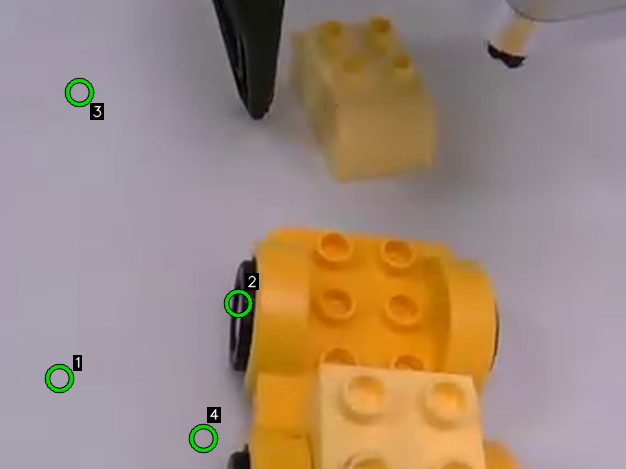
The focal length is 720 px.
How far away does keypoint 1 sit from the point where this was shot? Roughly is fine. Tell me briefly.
From the lens, keypoint 1 is about 168mm away.

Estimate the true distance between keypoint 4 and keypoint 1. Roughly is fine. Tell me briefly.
Keypoint 1 lies at a distance from keypoint 4 of about 38mm.

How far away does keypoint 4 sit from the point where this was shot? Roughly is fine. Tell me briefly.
From the lens, keypoint 4 is about 166mm away.

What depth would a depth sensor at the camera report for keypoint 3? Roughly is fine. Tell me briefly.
Measured from the camera, keypoint 3 is 226mm away.

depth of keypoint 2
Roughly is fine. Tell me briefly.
By my estimate, keypoint 2 is 171mm from the camera.

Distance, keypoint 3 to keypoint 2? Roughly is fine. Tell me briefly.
Keypoint 3 and keypoint 2 sit about 99mm from each other.

